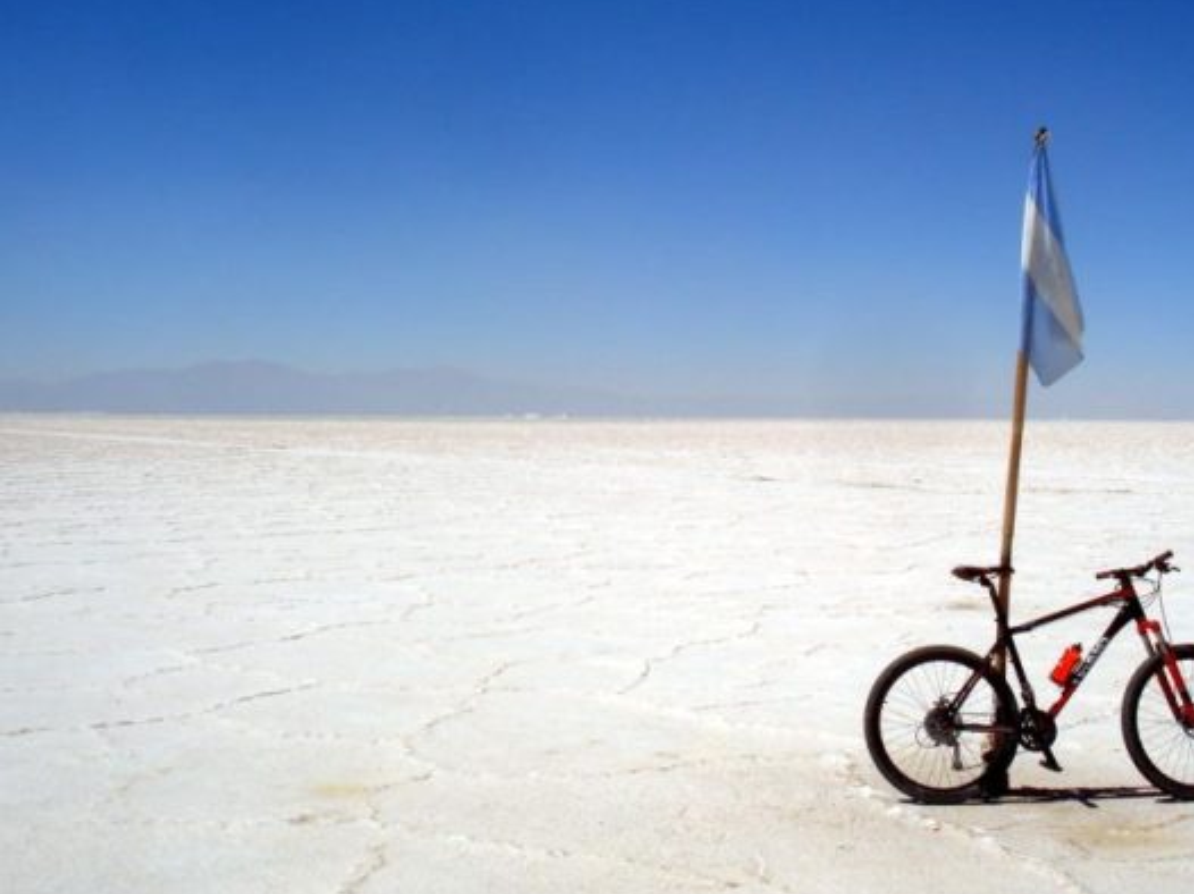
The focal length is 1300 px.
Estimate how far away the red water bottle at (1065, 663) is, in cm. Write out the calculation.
Edges: (1080, 644), (1054, 684)
Real size: about 14.8 cm
Size in pixels = sqrt((1080 - 1054)^2 + (684 - 644)^2) = 48 px
Depth = focal length * real size / size in pixels = 1300 * 14.8 / 48 = 400.8 cm
